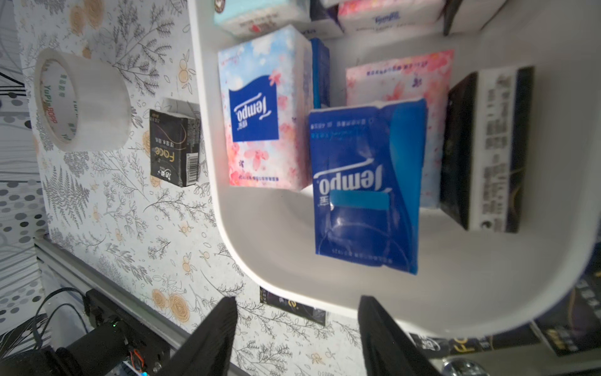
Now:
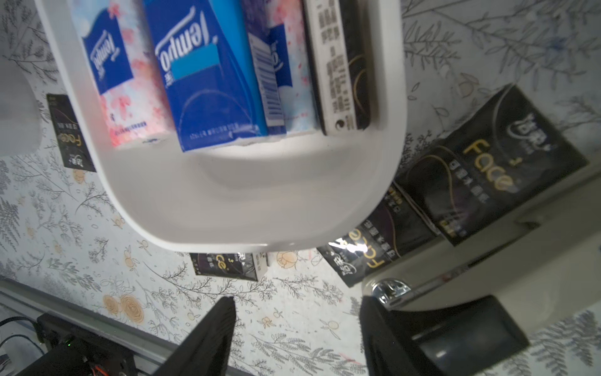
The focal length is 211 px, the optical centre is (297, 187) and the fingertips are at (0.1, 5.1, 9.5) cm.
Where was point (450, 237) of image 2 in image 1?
[557, 347]
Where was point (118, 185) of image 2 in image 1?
[229, 219]
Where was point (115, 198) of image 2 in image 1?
[224, 230]
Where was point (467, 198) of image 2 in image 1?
[588, 318]
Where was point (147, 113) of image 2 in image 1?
[282, 171]
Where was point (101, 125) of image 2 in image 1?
[223, 164]
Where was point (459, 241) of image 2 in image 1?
[565, 353]
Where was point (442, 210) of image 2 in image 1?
[553, 319]
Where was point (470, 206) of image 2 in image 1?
[588, 326]
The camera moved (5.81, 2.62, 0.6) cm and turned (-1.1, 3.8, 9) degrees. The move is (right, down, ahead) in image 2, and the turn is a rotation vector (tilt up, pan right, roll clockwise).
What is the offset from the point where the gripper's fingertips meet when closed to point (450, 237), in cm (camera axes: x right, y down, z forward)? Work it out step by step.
Match in image 1: (557, 347)
Lens distortion: small
With the camera's turn undone = (557, 347) rotated by (1.1, -3.8, -9) degrees = (541, 291)
Parallax in x = 541 - 450 = 91 px
Pixels from centre = 541 - 297 = 244 px
Depth = (focal length × move right - pixels from centre × move ahead) / parallax = (211 × 5.81 - 244 × 0.6) / 91 = (1225.91 - 146.4) / 91 = 1079.51 / 91 = 11.9 cm
Right of the camera ≈ 8.6 cm
Down from the camera ≈ 2.6 cm
From the fingertips = (right, down, depth) - fingertips = (8.6, 2.6, 11.9) - (0.1, 5.1, 9.5) = (8.5, -2.5, 2.4) cm
If I closed now, would that point be between the fingertips? no
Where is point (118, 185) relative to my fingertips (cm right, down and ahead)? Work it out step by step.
Match in image 1: (229, 219)
Lens distortion: small
With the camera's turn undone = (229, 219) rotated by (1.1, -3.8, -9) degrees = (219, 227)
Parallax in x = 219 - 118 = 101 px
Pixels from centre = 219 - 297 = -78 px
Depth = (focal length × move right - pixels from centre × move ahead) / parallax = (211 × 5.81 - (-78) × 0.6) / 101 = (1225.91 - (-46.8)) / 101 = 1272.71 / 101 = 12.6 cm
Right of the camera = (x - centre x) × depth / focal length = (118 - 297) × 12.6 / 211 = -10.7 cm
Down from the camera = (y - centre y) × depth / focal length = (185 - 187) × 12.6 / 211 = -0.1 cm
From the fingertips = (right, down, depth) - fingertips = (-10.7, -0.1, 12.6) - (0.1, 5.1, 9.5) = (-10.8, -5.2, 3.1) cm
If I closed now, would that point be between the fingertips? no
